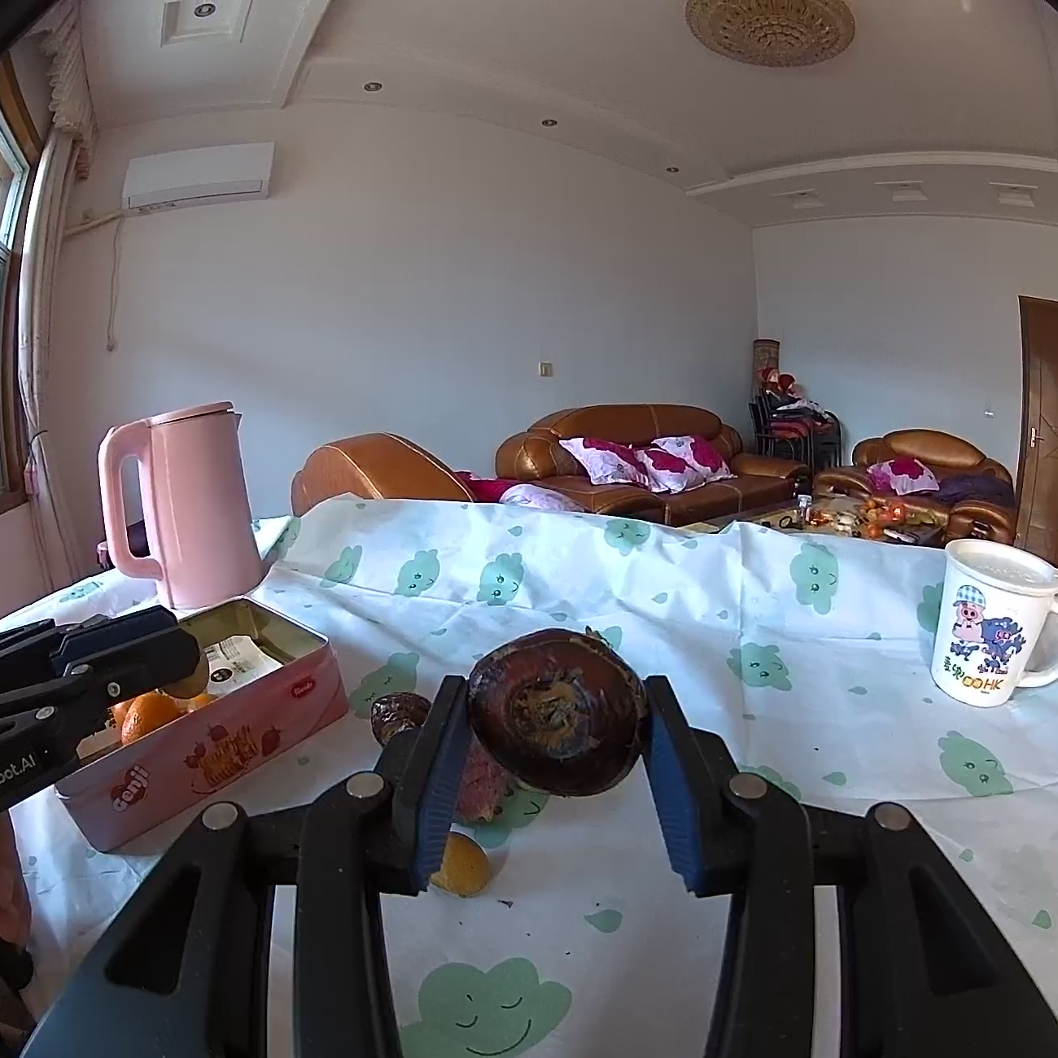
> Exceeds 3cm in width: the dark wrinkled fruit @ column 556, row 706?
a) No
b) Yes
b)
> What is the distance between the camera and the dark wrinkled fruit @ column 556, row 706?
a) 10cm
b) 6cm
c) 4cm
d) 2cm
a)
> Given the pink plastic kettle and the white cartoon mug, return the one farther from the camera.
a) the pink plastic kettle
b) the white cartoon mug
a)
